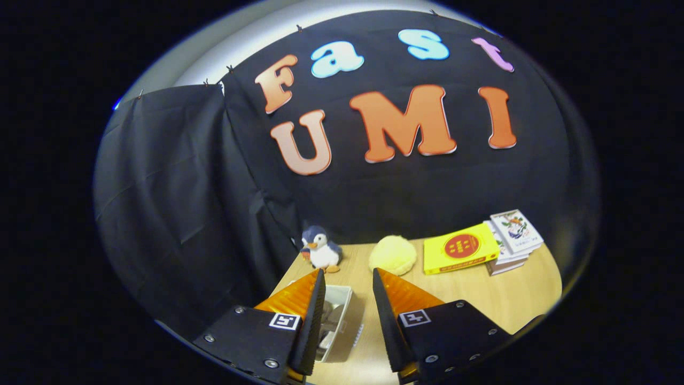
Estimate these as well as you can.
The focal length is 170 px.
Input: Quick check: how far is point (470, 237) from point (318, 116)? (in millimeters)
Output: The distance is about 828 mm.
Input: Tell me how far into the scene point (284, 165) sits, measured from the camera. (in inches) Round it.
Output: About 35 in.
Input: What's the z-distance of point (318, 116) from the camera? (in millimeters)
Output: Somewhere near 674 mm.
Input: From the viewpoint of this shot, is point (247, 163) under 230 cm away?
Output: Yes
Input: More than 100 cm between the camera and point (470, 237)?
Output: No
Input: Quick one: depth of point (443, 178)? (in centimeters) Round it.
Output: Its depth is about 64 cm.
